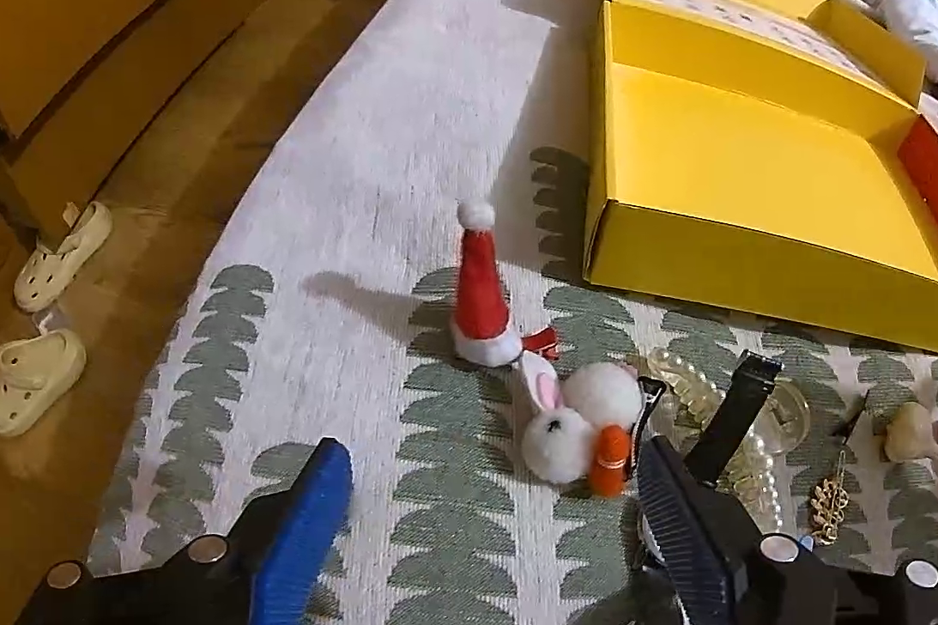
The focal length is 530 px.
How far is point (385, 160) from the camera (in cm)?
30.6
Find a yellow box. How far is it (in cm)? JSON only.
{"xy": [771, 179], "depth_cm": 32.4}
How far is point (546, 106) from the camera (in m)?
0.333
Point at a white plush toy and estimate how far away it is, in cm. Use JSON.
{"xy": [599, 396], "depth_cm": 20.4}
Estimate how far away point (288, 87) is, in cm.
101.7
